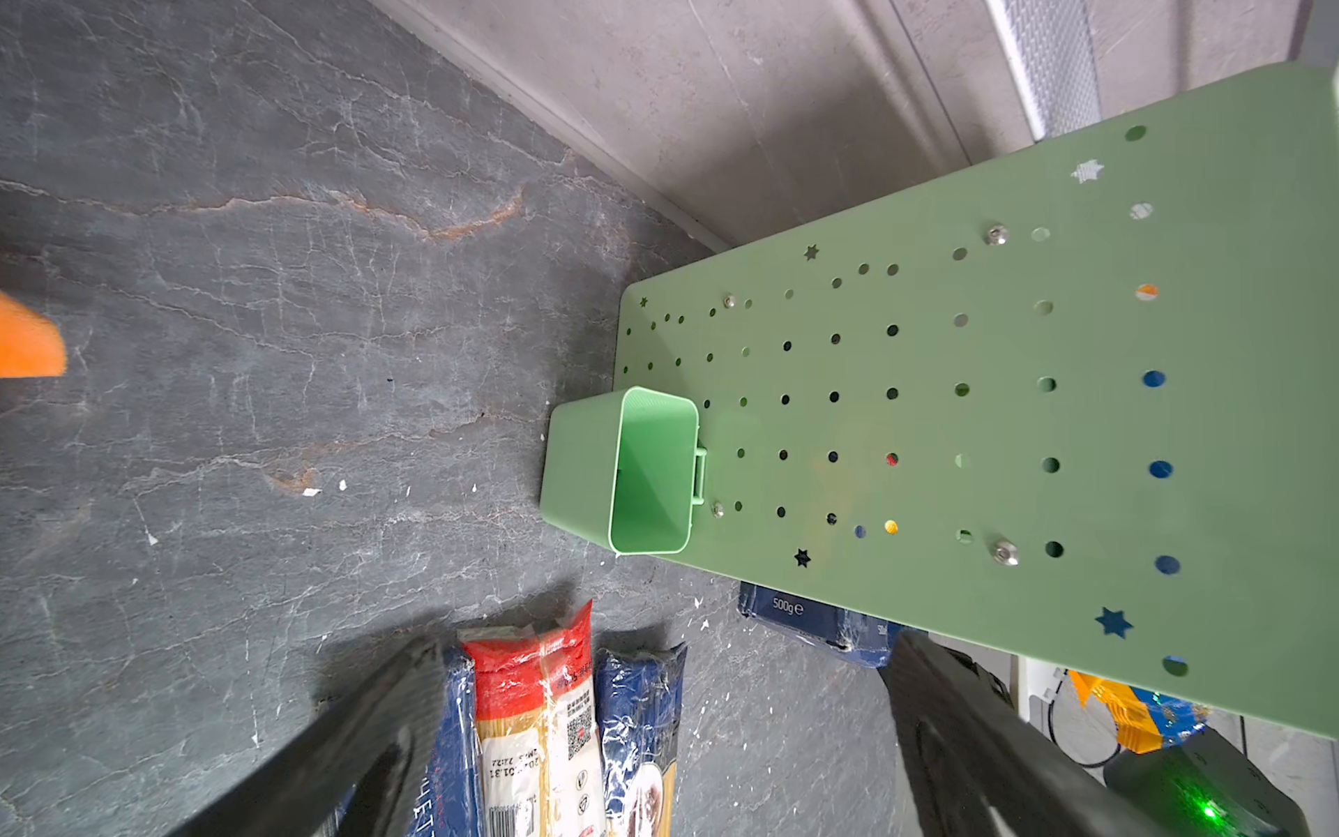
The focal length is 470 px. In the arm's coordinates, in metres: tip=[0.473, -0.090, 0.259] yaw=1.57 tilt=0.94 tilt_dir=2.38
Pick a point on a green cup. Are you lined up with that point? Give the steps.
Green cup: at (648, 483)
Spot straight below the gripper: (373, 545)
Offset right in the picture: about 0.152 m
Offset up in the picture: about 0.031 m
Picture right, in the arm's axes = (cos(yaw), sin(yaw)) = (cos(1.57), sin(1.57)) = (0.001, 1.000)
Picture up, in the arm's axes = (-sin(yaw), cos(yaw)) = (-1.000, 0.001)
Move = offset right * picture right + offset up * picture up = 0.152 * (0.001, 1.000) + 0.031 * (-1.000, 0.001) = (-0.031, 0.152) m
New position = tip + move = (0.473, -0.090) + (-0.031, 0.152) = (0.442, 0.062) m
Distance to move = sqrt((-0.031)^2 + 0.152^2) = 0.155 m
Lined up (within 0.02 m)? 0.155 >= 0.02, so no
